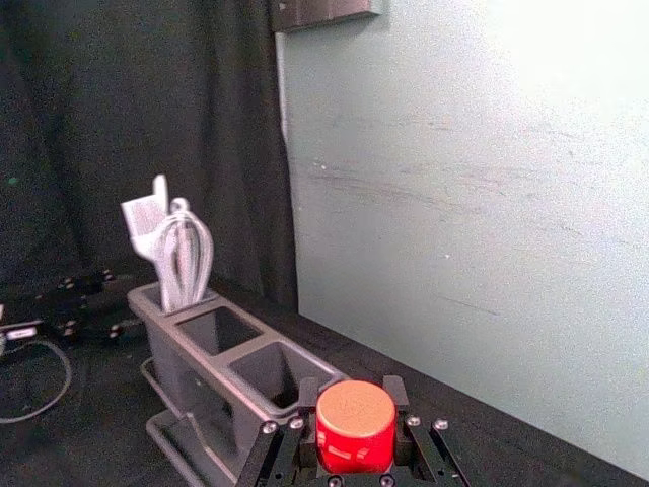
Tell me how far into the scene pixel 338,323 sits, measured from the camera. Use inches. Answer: ~40.1 in
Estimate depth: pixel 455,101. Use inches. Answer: ~26.4 in
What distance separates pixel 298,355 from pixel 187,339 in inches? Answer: ~3.3 in
